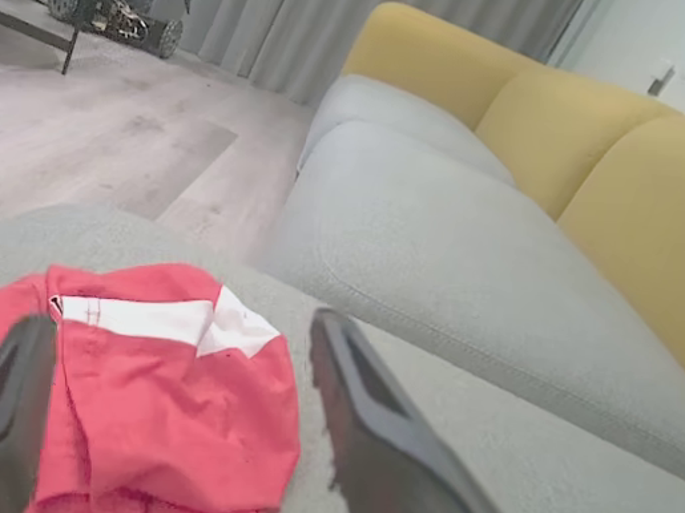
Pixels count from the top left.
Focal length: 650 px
(1) Compare the depth of pixel column 11, row 5 and pixel column 506, row 1; which is closer to the camera?
Solution: pixel column 11, row 5
(2) In terms of depth, which comes first from the camera: pixel column 257, row 79 or pixel column 206, row 87?
Solution: pixel column 206, row 87
(3) How far does pixel column 200, row 67 lie from the point of view of this shot? (in m)
Solution: about 3.48 m
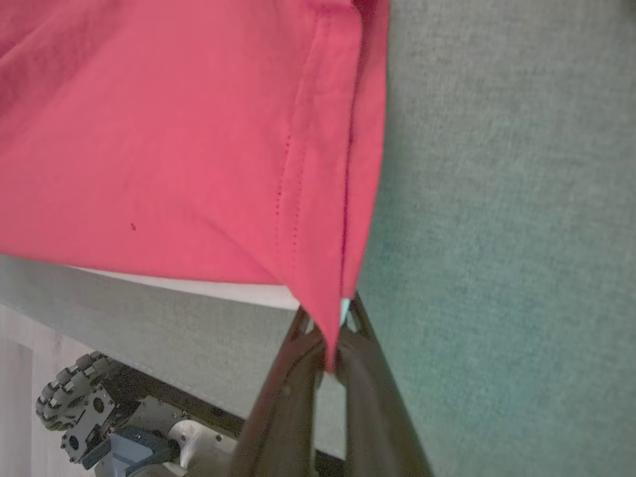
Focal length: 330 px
(4) Compare the depth of pixel column 538, row 149 and pixel column 178, row 81; which is closer to the camera?
Solution: pixel column 538, row 149
(5) How far does the grey sofa seat at column 566, row 231 lie from the point of view of this shot? (in m)
Solution: about 0.11 m
